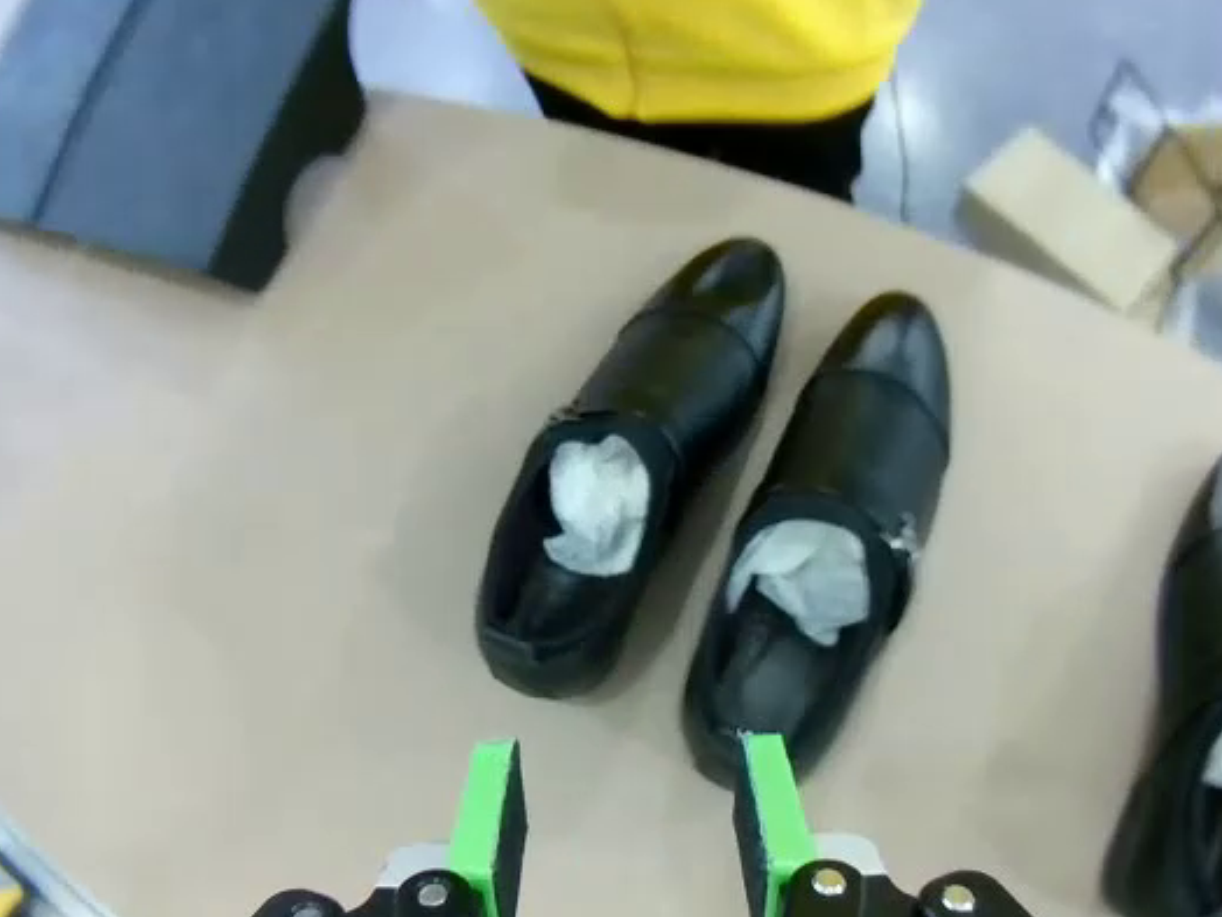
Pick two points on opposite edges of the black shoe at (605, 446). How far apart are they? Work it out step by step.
Actual size ≈ 7.3 cm
Endpoints: (553, 417), (693, 496)
Size in pixels = √((693 − 553)² + (496 − 417)²) = 161 px
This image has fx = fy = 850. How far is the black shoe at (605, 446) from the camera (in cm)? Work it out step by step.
Depth = focal length × actual size / size in pixels = 850 × 7.3 / 161 = 38.5 cm
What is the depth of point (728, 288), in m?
0.435
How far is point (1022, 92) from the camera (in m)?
1.435
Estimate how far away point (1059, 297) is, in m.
0.450
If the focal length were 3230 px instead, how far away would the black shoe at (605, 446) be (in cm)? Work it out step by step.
Depth = focal length × actual size / size in pixels = 3230 × 7.3 / 161 = 146.5 cm
